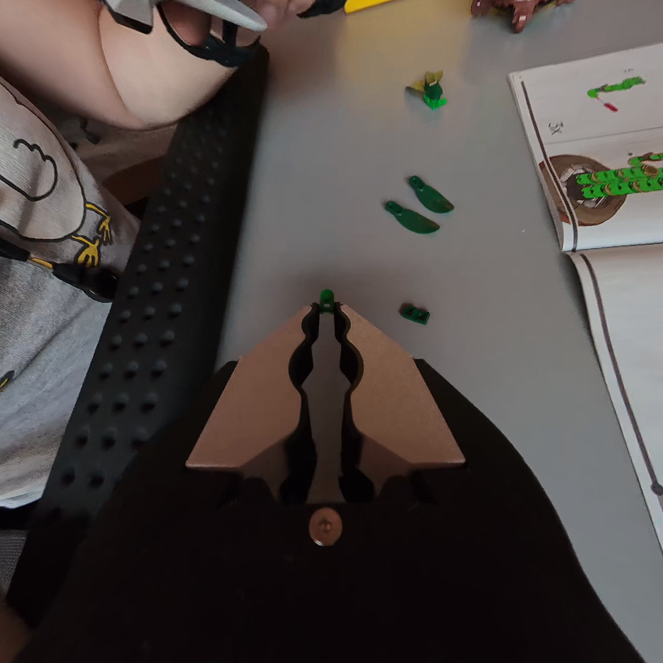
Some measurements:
Between the small dark green plate at (414,314) and pixel (134,38), the one that comes first in depth is the small dark green plate at (414,314).
The distance separating the open instruction booklet at (594,158) and the black studded mat at (158,286) is roughly 336 mm.
The distance between the lens and the black studded mat at (158,286) is 219 mm.
Looking through the camera, the open instruction booklet at (594,158) is about 202 mm away.
Between pixel (546,346) and pixel (570,93), the one more in the foreground is pixel (546,346).
Along the camera's viewing axis, pixel (618,55) is 237 mm out.
Pixel (565,318) appears at a camera distance of 168 mm.
